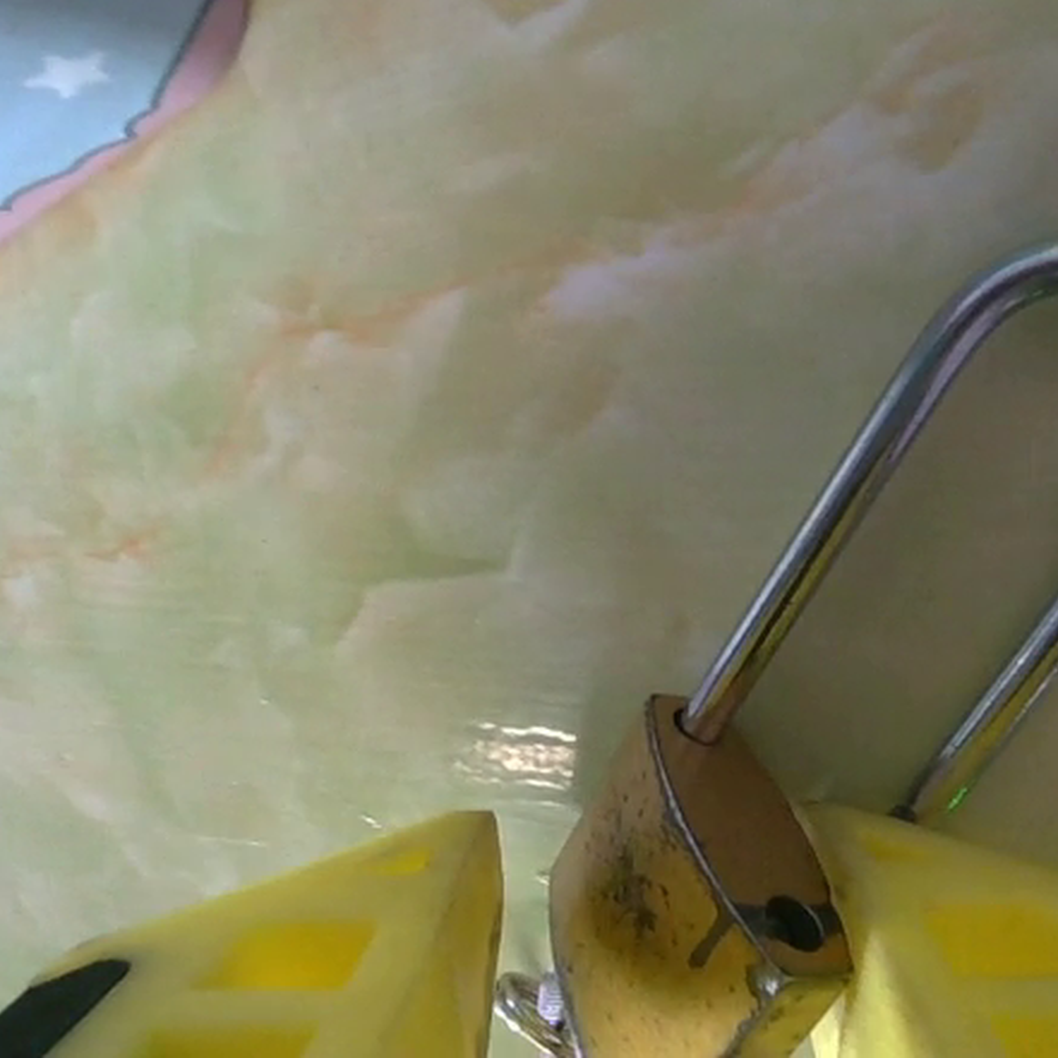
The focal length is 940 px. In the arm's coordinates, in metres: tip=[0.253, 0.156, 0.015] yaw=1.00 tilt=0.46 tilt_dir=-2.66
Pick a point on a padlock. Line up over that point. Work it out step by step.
Padlock: pixel (699, 936)
Where the gripper would land: (650, 849)
Error right in the picture ~ 0.010 m
Error up in the picture ~ 0.004 m
Picture right, in the arm's axes = (cos(yaw), sin(yaw)) = (cos(1.00), sin(1.00)) = (0.540, 0.841)
Picture up, in the arm's axes = (-sin(yaw), cos(yaw)) = (-0.841, 0.540)
Move = error right * picture right + error up * picture up = 0.010 * (0.540, 0.841) + 0.004 * (-0.841, 0.540) = (0.002, 0.011) m
Target = tip + move = (0.253, 0.156) + (0.002, 0.011) = (0.255, 0.167) m
Length of the move = sqrt(0.002**2 + 0.011**2) = 0.011 m
Already lined up (within 0.02 m)? 0.011 < 0.02, so yes
